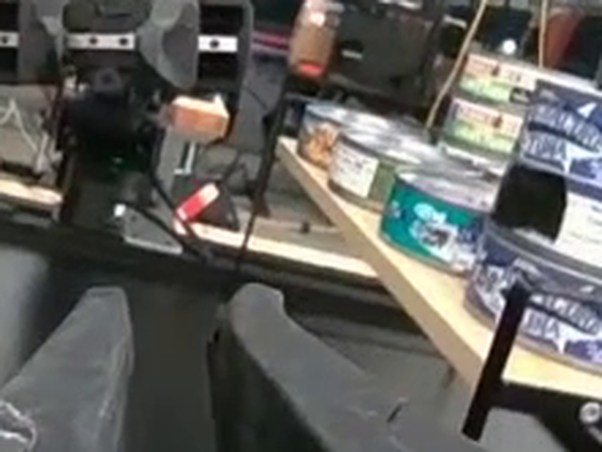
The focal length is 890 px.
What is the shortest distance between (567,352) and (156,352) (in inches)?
12.70

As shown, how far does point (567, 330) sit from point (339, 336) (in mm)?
410

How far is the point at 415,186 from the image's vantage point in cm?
44.4

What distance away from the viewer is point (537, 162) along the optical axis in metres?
0.355

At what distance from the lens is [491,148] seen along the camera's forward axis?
636 mm

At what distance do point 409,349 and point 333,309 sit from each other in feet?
0.238

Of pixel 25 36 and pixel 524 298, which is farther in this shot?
pixel 25 36

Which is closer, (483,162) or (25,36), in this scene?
(25,36)

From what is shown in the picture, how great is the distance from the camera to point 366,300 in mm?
815

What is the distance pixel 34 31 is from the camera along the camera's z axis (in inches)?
22.34

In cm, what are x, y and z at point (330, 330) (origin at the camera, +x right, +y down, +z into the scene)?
(2.1, 8.6, 76.1)

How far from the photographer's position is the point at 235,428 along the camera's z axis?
9.4cm

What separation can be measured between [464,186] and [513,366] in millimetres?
162

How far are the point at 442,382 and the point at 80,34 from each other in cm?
37.9

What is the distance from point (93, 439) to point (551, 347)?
0.303m

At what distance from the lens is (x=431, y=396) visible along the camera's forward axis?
2.247 feet

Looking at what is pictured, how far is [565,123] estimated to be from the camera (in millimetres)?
347

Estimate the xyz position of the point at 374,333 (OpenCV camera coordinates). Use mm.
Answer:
(57, 90, 784)

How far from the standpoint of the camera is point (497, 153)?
63.5 cm

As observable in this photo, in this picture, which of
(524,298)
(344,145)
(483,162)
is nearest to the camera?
(524,298)

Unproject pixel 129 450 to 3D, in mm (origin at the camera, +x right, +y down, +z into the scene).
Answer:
(-93, 121, 475)

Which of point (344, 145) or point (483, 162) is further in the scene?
point (483, 162)

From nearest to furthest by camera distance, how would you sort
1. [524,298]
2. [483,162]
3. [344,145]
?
1. [524,298]
2. [344,145]
3. [483,162]
